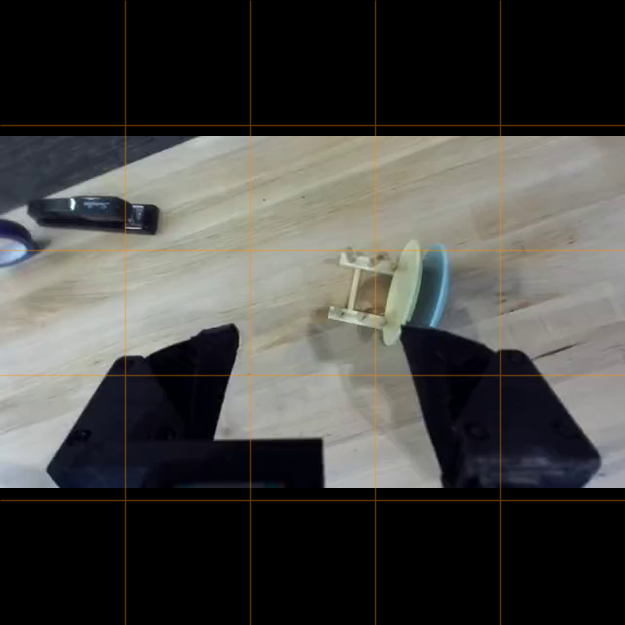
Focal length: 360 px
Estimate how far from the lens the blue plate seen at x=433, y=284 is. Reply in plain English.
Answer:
The camera's distance to the blue plate seen at x=433, y=284 comes out to 13.4 in.
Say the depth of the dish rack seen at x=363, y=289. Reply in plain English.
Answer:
From the lens, the dish rack seen at x=363, y=289 is about 17.7 in away.
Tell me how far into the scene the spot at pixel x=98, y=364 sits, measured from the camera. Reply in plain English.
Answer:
The camera is separated from the spot at pixel x=98, y=364 by 19.4 in.
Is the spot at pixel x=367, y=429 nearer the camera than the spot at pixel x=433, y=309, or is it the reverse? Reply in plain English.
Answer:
Of the spot at pixel x=367, y=429 and the spot at pixel x=433, y=309, the camera is closer to the spot at pixel x=433, y=309.
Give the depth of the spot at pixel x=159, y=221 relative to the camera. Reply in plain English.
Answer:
Looking through the camera, the spot at pixel x=159, y=221 is about 19.7 in away.
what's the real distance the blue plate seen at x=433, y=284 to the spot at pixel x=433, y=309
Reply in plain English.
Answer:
The real-world distance between the blue plate seen at x=433, y=284 and the spot at pixel x=433, y=309 is approximately 1.2 in.
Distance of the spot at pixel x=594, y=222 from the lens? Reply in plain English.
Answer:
The depth of the spot at pixel x=594, y=222 is 16.4 in.
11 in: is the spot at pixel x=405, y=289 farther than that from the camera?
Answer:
yes
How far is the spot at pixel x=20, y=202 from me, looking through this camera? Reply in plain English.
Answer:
The estimated depth of the spot at pixel x=20, y=202 from the camera is 62.4 in.
